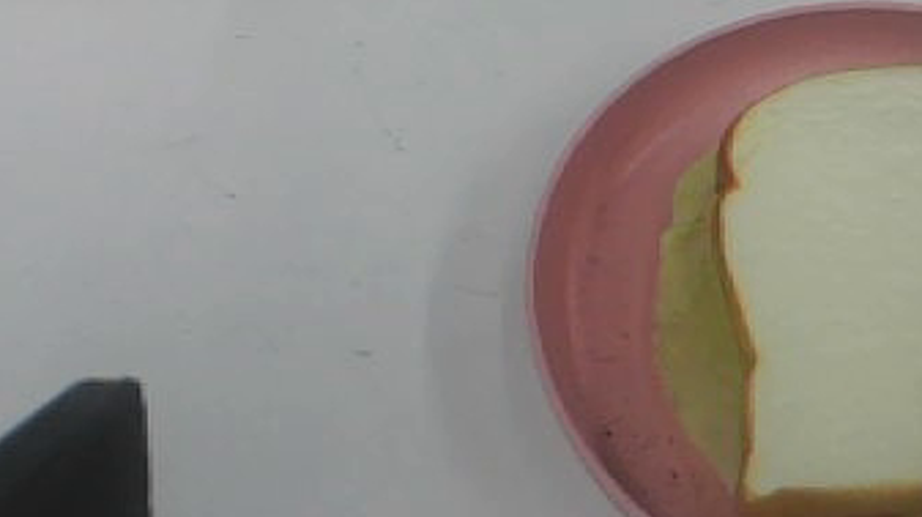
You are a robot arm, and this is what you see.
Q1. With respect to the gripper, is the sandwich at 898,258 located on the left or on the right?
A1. Right.

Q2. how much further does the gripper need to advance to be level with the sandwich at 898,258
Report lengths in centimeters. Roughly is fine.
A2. 24 centimeters.

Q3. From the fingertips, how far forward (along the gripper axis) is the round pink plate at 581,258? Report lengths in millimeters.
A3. 288 millimeters.

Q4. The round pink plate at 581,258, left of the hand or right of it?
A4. Right.

